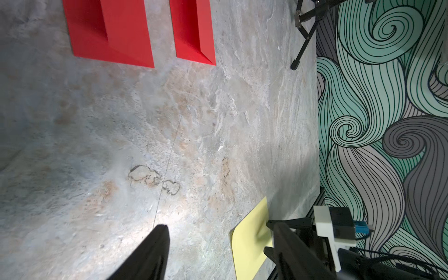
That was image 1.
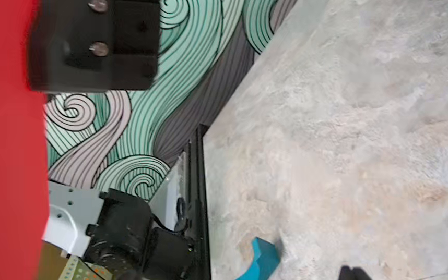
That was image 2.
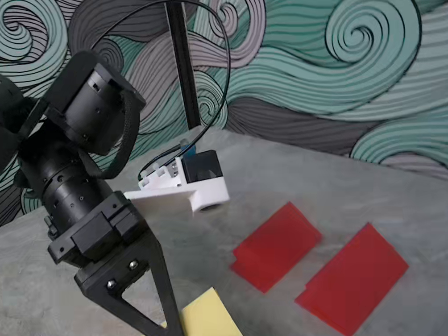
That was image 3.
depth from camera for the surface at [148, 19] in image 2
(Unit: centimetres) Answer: 19.6 cm.
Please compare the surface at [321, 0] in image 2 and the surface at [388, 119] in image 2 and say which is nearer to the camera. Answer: The surface at [388, 119] in image 2.
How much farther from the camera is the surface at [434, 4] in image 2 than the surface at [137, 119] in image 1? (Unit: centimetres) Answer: 16.5 cm.
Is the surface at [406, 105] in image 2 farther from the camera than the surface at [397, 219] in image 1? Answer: No.
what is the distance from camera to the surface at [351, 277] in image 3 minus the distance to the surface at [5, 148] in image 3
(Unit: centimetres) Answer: 13.1 cm.
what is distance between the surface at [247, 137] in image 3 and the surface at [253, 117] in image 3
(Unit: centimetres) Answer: 5.1 cm.
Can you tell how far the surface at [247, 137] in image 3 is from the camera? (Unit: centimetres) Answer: 75.4 cm.
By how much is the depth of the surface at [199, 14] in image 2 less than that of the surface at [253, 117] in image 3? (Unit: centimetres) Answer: 10.6 cm.
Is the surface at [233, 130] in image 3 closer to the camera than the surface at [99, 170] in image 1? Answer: No.
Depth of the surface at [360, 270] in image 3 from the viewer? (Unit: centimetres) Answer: 35.4 cm.
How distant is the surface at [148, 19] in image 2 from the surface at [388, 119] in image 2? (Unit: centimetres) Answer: 23.1 cm.
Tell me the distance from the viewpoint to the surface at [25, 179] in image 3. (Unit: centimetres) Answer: 23.5 cm.
